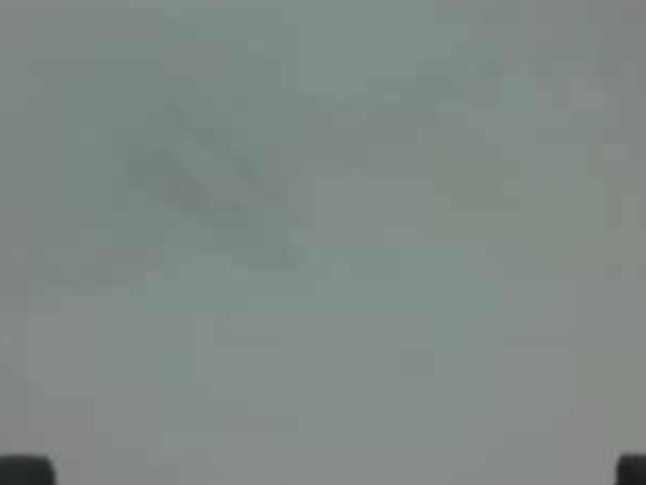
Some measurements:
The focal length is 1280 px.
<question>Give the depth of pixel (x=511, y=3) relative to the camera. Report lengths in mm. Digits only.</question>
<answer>469</answer>
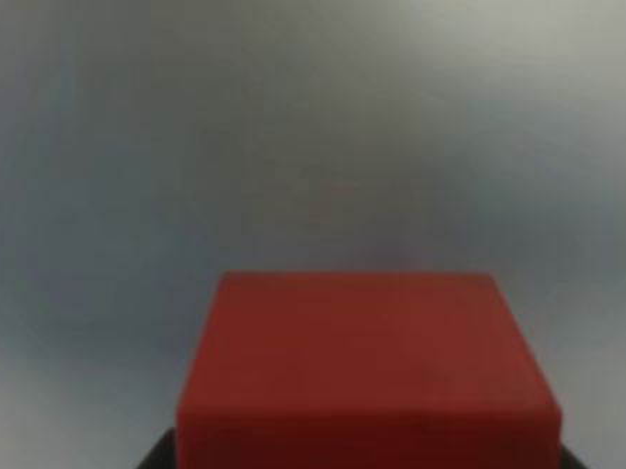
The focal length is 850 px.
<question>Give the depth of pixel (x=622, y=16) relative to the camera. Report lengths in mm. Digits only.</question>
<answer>149</answer>
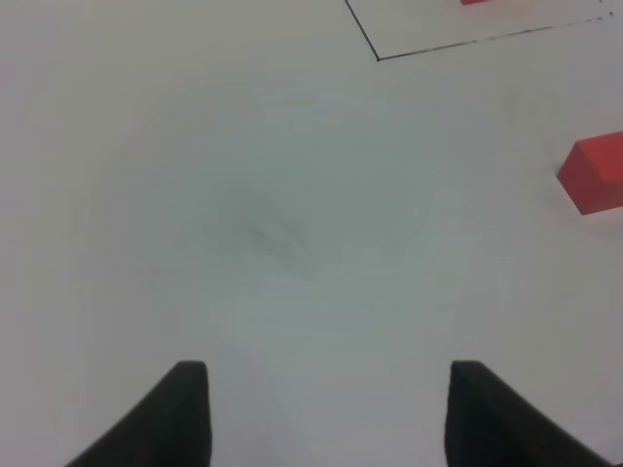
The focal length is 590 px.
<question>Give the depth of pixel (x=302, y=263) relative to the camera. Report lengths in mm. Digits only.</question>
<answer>408</answer>
